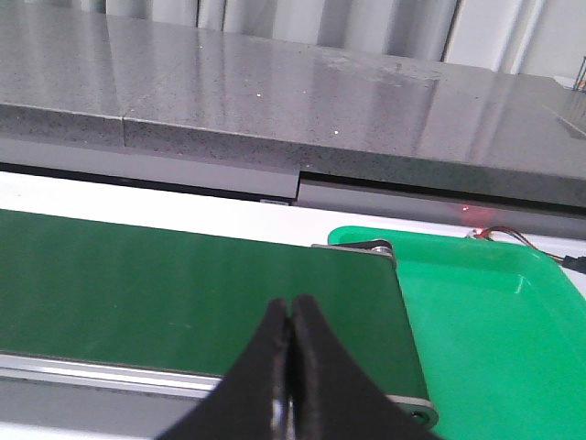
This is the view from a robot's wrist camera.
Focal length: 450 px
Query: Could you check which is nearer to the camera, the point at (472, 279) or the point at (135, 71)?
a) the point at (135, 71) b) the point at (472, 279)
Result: b)
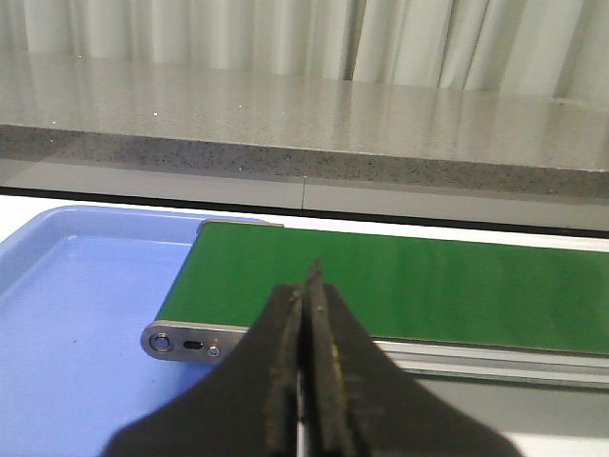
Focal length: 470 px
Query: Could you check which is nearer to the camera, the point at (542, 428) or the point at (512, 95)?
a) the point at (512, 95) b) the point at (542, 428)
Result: b)
